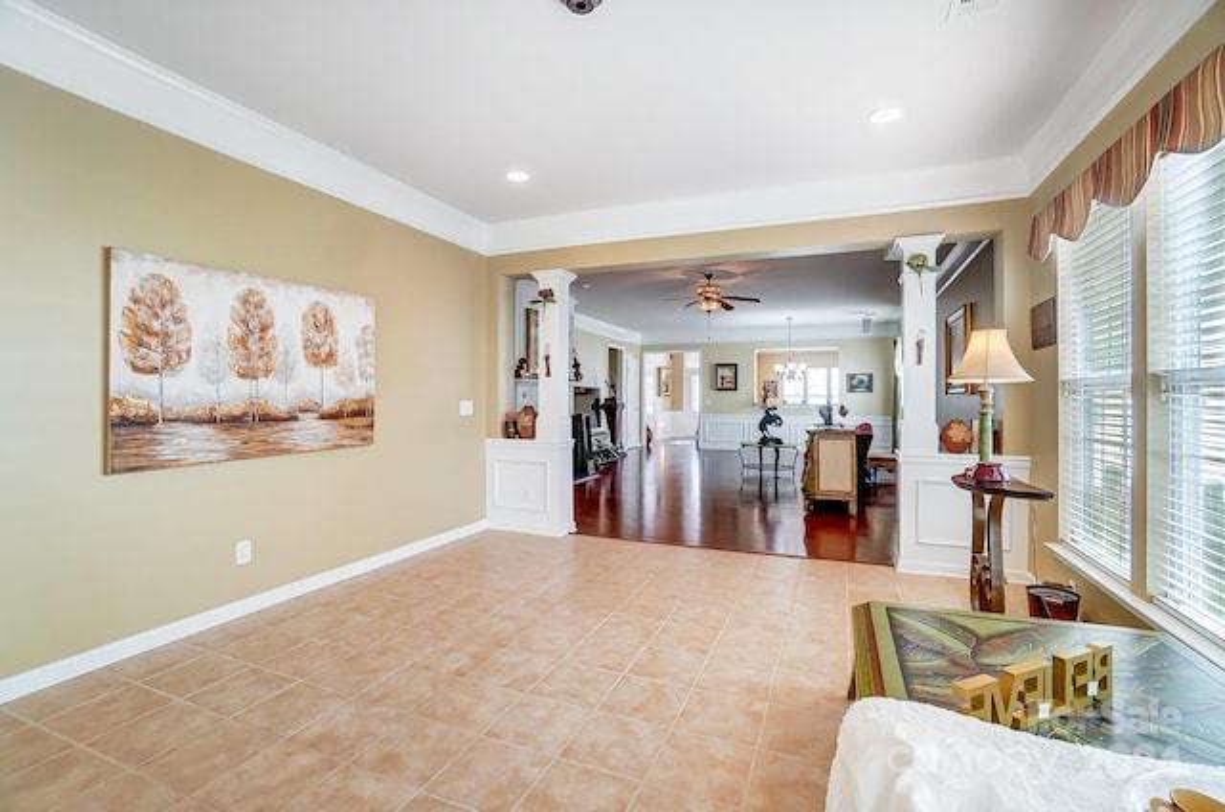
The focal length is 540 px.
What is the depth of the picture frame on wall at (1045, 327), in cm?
329.1
